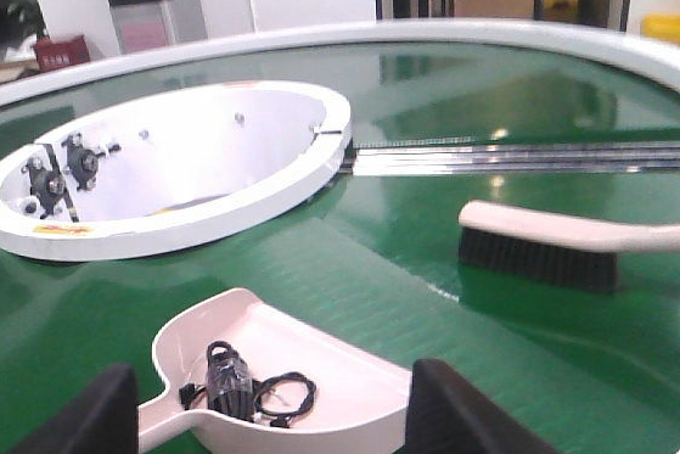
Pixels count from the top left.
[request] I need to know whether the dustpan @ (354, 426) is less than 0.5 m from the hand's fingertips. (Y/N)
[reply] Y
